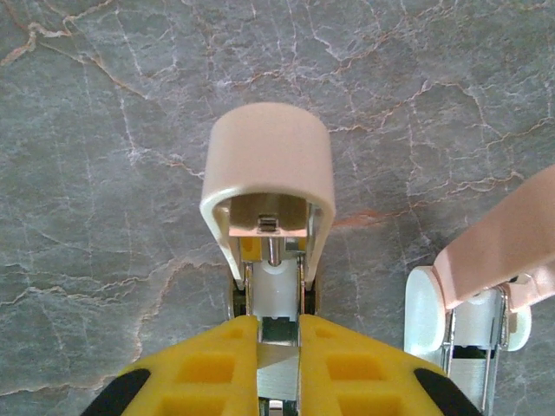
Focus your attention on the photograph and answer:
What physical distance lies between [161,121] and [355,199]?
73mm

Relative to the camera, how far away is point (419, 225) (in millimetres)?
119

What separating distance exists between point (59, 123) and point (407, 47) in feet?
0.41

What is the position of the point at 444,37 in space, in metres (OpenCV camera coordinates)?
(0.056, -0.058, 0.115)

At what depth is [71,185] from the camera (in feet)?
0.39

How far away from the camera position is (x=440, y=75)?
11.6 cm

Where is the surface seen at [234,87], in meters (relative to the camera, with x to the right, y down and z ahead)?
(-0.016, -0.041, 0.116)

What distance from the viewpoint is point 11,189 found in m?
0.12

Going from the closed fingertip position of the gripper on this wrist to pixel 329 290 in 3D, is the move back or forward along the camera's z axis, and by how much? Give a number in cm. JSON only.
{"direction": "forward", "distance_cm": 2.8}

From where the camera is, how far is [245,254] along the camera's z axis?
8.7 centimetres

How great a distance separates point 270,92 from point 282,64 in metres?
0.01

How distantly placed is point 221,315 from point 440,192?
3.50 inches

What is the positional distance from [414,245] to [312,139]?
82 millimetres

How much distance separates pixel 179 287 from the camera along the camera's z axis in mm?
121

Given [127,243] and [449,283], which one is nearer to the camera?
[449,283]

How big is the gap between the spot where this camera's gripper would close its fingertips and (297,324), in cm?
0.7

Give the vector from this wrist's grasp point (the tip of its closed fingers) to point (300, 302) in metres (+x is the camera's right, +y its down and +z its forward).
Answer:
(0.005, -0.008, 0.003)

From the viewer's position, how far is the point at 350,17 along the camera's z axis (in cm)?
11.5

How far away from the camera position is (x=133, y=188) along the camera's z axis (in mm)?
119

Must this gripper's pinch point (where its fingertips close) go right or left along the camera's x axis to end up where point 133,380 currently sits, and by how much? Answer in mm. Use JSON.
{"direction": "left", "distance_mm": 27}

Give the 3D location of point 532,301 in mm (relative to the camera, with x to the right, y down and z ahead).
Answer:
(67, 26, 90)

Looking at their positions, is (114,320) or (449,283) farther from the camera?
(114,320)

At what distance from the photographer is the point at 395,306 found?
0.398 ft
